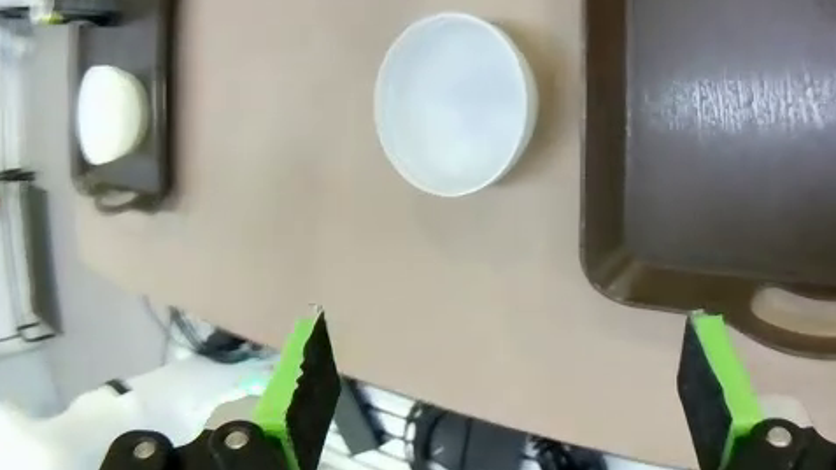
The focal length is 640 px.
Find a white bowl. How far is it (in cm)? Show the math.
Pixel: (453, 92)
Edges: (456, 14), (456, 195)
Span in the image = 195 - 14 = 181 px
Actual span: about 11.4 cm
Depth = focal length * actual span / span in the image = 640 * 11.4 / 181 = 40.3 cm
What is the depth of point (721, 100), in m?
0.344
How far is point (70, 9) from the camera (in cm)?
61.6
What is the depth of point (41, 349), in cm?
354.9
